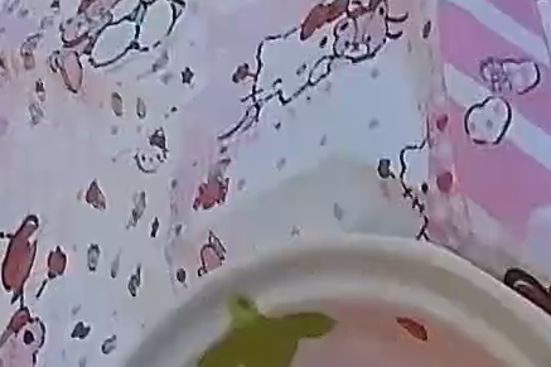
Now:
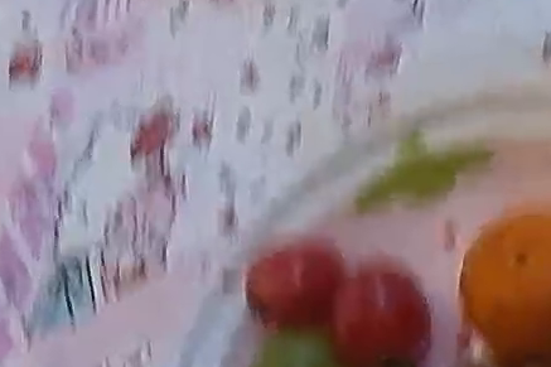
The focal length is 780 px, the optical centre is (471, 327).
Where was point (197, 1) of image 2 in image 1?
[51, 87]
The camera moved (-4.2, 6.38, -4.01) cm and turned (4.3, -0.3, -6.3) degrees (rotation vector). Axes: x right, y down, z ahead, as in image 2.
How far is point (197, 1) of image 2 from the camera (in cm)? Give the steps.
In image 1: (51, 87)
Lens distortion: too large to triangulate
Depth by eye ≈ 38.0 cm
